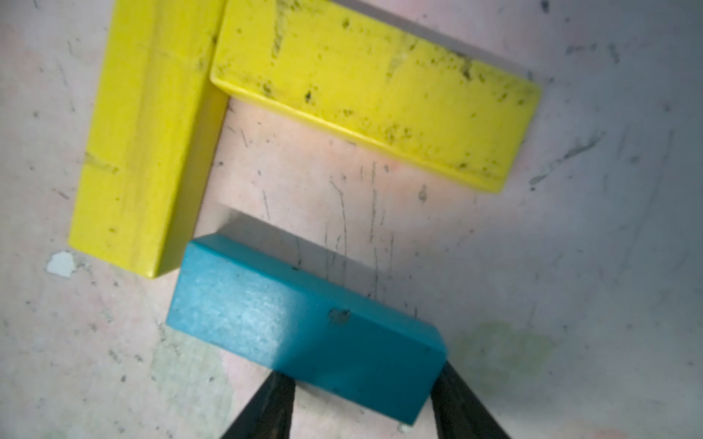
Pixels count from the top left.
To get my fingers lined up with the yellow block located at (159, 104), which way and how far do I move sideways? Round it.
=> 6 cm to the left
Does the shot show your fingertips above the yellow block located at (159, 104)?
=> no
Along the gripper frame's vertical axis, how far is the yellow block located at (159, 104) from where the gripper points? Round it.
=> 9 cm up
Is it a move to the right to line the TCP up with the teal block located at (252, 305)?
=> no
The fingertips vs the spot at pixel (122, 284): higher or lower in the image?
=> lower
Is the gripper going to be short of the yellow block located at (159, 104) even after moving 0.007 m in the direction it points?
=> yes
